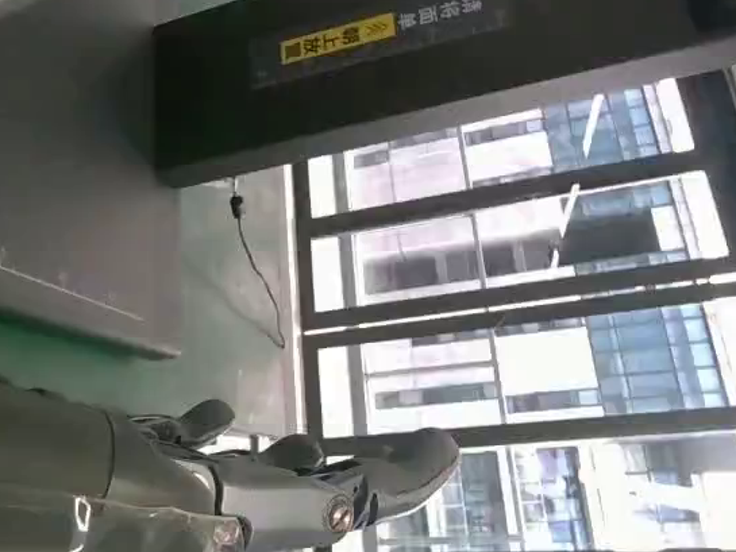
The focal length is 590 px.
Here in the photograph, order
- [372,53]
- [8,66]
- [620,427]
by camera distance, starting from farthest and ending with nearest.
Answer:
[620,427], [372,53], [8,66]

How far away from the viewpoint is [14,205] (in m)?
0.302

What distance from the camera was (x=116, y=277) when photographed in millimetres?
394

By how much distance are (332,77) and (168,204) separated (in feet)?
0.567

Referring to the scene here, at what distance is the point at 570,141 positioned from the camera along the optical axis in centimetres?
324.9

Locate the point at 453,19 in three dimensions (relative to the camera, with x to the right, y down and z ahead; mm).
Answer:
(61, -189, 446)

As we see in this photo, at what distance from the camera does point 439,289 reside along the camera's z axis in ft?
10.378

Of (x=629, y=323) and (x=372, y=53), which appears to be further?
(x=629, y=323)

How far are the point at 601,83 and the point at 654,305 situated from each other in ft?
8.717

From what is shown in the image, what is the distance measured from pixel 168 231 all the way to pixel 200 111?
10.3 cm

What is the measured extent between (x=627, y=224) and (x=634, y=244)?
0.359 ft

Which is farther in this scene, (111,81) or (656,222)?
(656,222)

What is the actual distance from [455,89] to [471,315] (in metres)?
2.667

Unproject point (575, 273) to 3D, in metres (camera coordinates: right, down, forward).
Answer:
(0.997, -0.010, 2.969)

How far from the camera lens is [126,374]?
0.429 m

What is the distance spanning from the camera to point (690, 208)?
2.924 metres

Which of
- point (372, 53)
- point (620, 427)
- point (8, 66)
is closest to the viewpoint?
point (8, 66)

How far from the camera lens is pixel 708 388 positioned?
263.3cm

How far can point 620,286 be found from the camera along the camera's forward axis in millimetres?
2880

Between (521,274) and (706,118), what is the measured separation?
1132 millimetres

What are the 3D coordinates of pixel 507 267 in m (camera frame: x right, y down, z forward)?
(0.698, -0.038, 3.092)

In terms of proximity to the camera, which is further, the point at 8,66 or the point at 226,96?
the point at 226,96

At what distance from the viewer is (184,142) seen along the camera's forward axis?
1.547 ft
